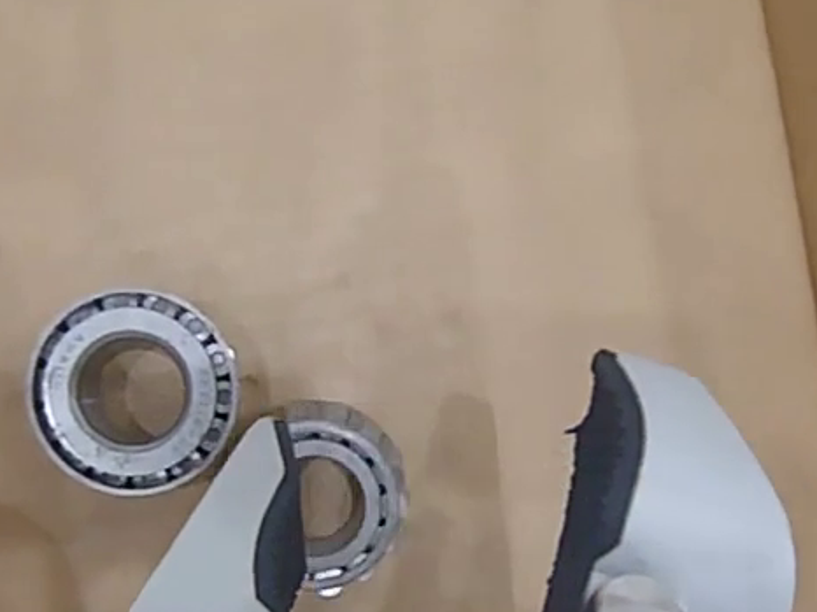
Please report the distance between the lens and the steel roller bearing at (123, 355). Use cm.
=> 16.1
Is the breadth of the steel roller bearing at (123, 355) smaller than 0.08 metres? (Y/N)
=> Y
